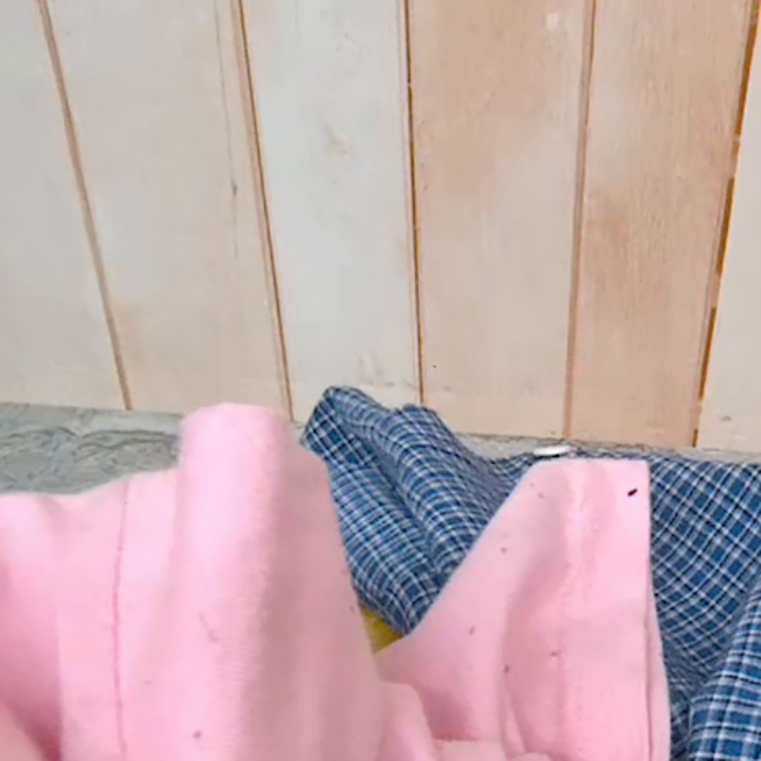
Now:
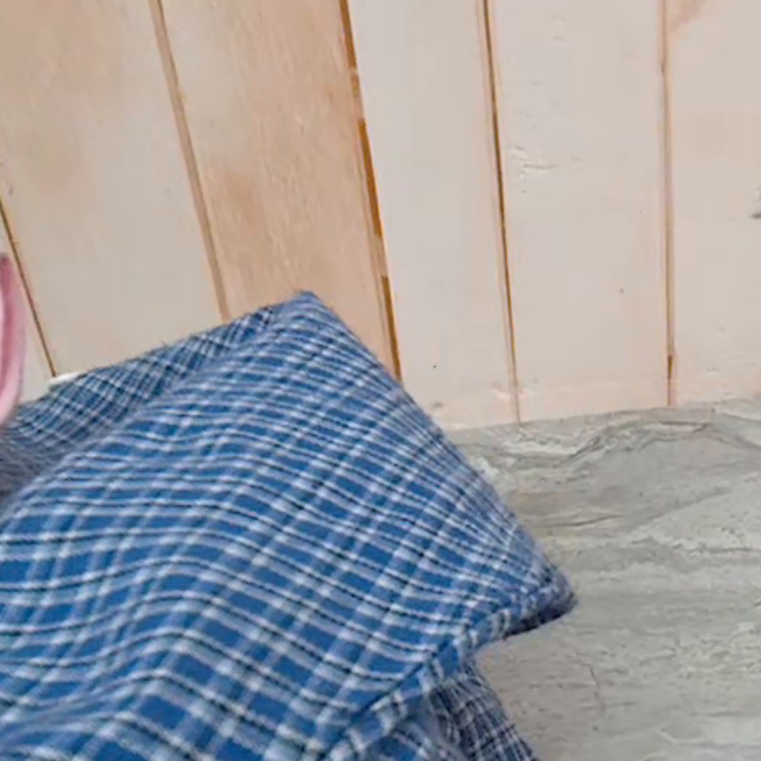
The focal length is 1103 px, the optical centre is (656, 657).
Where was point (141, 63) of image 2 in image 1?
[563, 103]
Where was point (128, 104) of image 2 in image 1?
[543, 134]
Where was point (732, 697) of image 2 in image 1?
out of view
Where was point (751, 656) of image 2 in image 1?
out of view
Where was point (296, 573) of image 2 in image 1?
out of view
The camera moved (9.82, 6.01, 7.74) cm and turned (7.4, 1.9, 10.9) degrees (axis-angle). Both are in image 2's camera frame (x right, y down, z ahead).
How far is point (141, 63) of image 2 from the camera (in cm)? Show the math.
Match in image 1: (563, 103)
Lens distortion: small, but non-square pixels can throw off triangulation
Depth by eye ~ 40.0 cm
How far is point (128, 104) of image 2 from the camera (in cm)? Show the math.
Match in image 1: (543, 134)
Lens distortion: small, but non-square pixels can throw off triangulation
Depth by eye ~ 40.5 cm
